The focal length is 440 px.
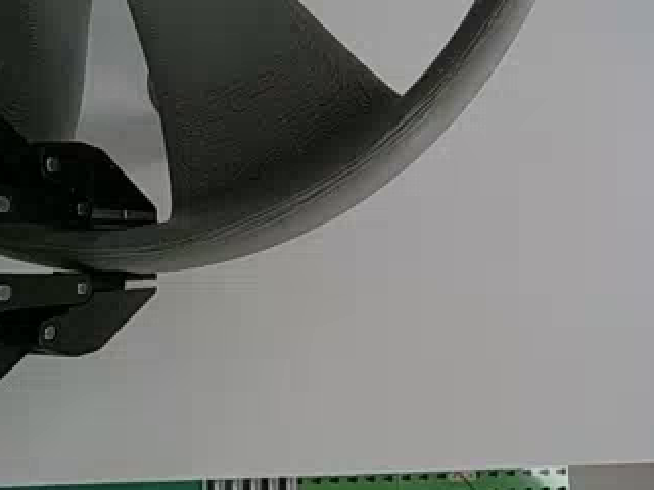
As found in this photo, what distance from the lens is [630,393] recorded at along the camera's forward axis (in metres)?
0.376

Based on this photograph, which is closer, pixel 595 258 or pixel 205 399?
pixel 205 399

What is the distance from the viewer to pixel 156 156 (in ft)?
1.214

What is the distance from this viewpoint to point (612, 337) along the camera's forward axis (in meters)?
0.379

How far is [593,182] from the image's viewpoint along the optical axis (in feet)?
1.285

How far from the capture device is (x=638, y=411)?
37.4 centimetres

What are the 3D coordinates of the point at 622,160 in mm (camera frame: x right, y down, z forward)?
(269, -77, 395)

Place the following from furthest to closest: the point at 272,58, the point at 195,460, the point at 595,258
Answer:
the point at 595,258 > the point at 195,460 > the point at 272,58

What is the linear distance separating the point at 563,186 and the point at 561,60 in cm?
11.9

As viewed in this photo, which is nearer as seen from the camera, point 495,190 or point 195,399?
point 195,399

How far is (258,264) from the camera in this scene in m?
0.369

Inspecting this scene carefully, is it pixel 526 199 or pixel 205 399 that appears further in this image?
pixel 526 199

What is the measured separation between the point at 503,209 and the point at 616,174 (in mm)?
112

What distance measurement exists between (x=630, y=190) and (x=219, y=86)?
15.78 inches

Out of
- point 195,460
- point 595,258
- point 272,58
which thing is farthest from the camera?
point 595,258

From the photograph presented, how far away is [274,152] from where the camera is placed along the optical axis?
0.134 m

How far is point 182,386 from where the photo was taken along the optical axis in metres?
0.356

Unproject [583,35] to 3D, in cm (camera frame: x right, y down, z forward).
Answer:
(23.8, -19.5, 40.4)

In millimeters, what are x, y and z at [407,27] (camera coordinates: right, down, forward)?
(73, -196, 396)

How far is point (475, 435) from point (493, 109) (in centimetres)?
28.5

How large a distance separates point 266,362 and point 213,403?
0.053 m

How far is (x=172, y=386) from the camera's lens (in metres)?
0.356

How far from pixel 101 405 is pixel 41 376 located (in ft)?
0.172
